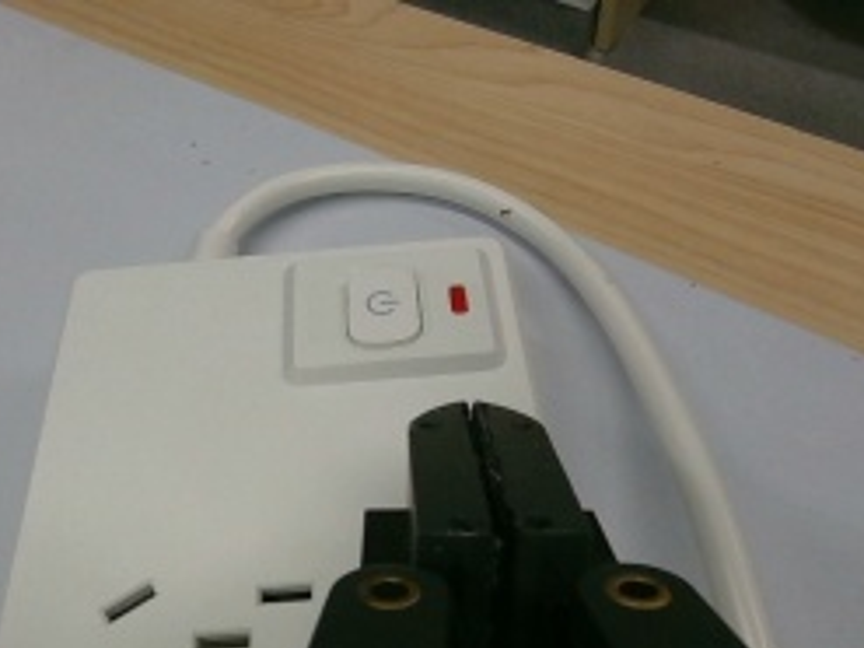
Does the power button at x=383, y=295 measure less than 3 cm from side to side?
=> yes
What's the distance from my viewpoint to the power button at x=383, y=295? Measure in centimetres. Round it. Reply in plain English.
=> 14 cm, roughly.
